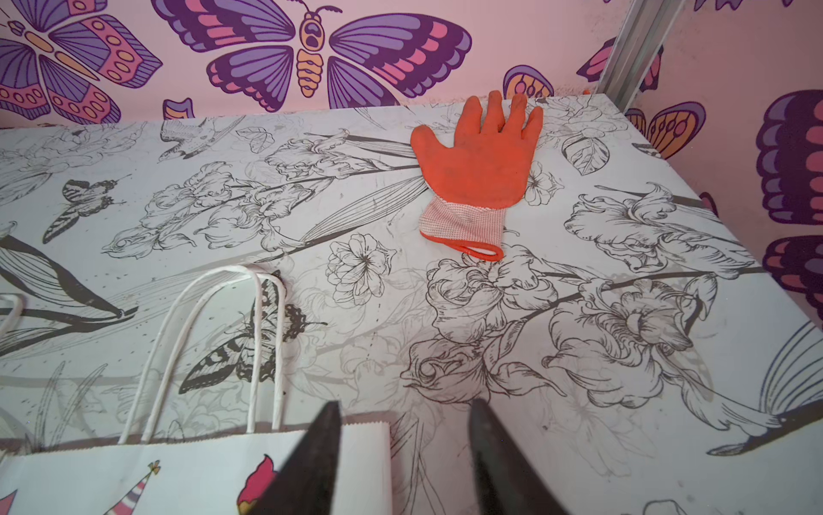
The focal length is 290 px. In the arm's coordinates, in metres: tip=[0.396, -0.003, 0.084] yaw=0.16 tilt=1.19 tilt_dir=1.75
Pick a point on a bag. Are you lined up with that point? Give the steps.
Bag: at (215, 474)
Spot straight below the gripper: (413, 459)
Error right in the image ≈ -0.102 m
Error up in the image ≈ -0.007 m
Image right, in the arm's axes = (cos(yaw), sin(yaw)) = (cos(0.16), sin(0.16)) = (0.987, 0.159)
Image up, in the arm's axes = (-sin(yaw), cos(yaw)) = (-0.159, 0.987)
Move = error right * image right + error up * image up = -0.102 * (0.987, 0.159) + (-0.007) * (-0.159, 0.987) = (-0.100, -0.023) m
Target = tip + move = (0.396, -0.003) + (-0.100, -0.023) = (0.296, -0.026) m
Distance to move = sqrt((-0.100)^2 + (-0.023)^2) = 0.103 m
Lined up (within 0.02 m)? 0.103 >= 0.02, so no
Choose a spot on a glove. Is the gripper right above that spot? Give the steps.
Glove: at (476, 174)
Spot straight below the gripper: (413, 459)
Error right in the image ≈ 0.061 m
Error up in the image ≈ 0.202 m
Image right, in the arm's axes = (cos(yaw), sin(yaw)) = (cos(0.16), sin(0.16)) = (0.987, 0.159)
Image up, in the arm's axes = (-sin(yaw), cos(yaw)) = (-0.159, 0.987)
Move = error right * image right + error up * image up = 0.061 * (0.987, 0.159) + 0.202 * (-0.159, 0.987) = (0.028, 0.209) m
Target = tip + move = (0.396, -0.003) + (0.028, 0.209) = (0.424, 0.206) m
Distance to move = sqrt(0.028^2 + 0.209^2) = 0.211 m
Lined up (within 0.02 m)? 0.211 >= 0.02, so no
